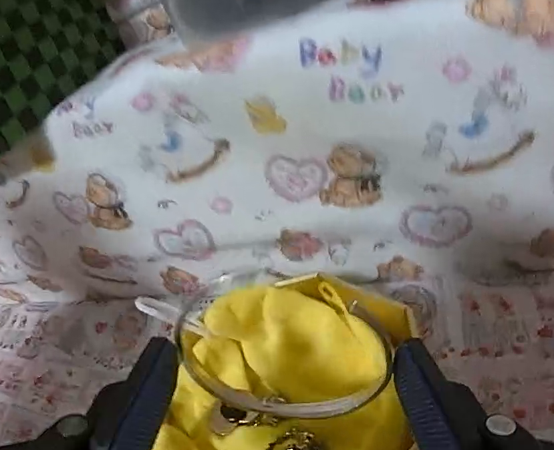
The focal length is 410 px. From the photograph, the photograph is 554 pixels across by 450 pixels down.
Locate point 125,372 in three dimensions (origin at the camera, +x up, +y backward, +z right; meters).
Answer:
(-0.087, -0.222, -0.091)

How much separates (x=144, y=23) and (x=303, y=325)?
0.735ft

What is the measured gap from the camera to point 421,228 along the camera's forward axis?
0.621 ft

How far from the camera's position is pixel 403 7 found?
12.9 cm

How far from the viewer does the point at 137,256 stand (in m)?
0.23

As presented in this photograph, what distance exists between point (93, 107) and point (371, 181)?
0.442 feet

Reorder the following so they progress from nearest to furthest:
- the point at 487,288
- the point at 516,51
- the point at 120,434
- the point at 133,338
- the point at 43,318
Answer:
1. the point at 120,434
2. the point at 516,51
3. the point at 487,288
4. the point at 133,338
5. the point at 43,318

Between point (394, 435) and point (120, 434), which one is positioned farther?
point (394, 435)

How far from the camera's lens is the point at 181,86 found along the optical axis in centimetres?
16.2

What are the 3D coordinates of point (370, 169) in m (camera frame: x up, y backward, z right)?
(0.024, -0.171, 0.040)

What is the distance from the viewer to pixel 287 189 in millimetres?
189

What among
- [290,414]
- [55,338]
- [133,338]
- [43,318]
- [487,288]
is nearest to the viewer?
[290,414]

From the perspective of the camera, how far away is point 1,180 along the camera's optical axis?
8.54 inches

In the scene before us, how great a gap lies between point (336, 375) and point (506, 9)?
0.514 feet

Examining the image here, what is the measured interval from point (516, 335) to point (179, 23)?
21.4 centimetres

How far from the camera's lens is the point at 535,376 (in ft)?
0.47

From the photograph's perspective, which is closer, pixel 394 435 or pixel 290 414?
pixel 394 435

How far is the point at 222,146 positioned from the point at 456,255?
0.13 m

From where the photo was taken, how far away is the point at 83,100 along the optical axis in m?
0.18

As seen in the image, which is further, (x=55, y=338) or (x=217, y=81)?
(x=55, y=338)

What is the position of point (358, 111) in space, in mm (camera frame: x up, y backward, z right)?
(43, -149, 31)

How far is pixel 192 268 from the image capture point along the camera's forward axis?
23.4 centimetres

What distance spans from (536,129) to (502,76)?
1.08 inches
